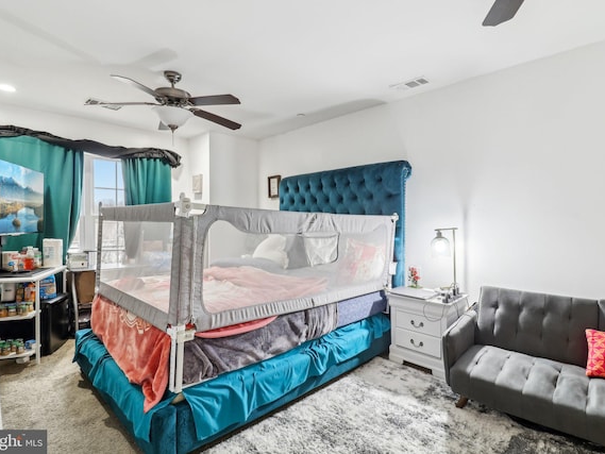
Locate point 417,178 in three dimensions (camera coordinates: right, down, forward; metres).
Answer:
(1.12, -0.48, 3.16)

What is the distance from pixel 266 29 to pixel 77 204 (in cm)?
312

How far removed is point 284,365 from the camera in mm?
2074

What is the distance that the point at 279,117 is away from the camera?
3862 millimetres

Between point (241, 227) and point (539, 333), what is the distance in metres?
2.14

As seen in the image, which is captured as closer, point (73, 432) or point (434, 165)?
point (73, 432)

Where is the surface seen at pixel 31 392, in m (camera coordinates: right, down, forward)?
(-1.94, 1.19, 2.43)

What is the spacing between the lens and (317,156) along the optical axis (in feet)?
13.3

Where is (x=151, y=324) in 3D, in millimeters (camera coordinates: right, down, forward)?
(-834, 543, 1856)

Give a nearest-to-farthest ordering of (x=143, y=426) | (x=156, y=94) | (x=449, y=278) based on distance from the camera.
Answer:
(x=143, y=426), (x=156, y=94), (x=449, y=278)

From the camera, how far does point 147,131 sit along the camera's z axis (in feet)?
14.4

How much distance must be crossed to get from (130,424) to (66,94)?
2.99m

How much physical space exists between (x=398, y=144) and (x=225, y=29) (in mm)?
1925

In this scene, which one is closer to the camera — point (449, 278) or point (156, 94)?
point (156, 94)

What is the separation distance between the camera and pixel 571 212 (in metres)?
2.31

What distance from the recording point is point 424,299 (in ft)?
8.64

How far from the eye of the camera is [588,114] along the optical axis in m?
2.24

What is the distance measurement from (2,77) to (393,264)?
12.3 ft

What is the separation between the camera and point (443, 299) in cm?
261

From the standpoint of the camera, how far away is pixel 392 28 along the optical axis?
210cm

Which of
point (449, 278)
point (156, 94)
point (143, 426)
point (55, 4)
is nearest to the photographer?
point (143, 426)

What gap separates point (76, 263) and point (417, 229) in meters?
3.67
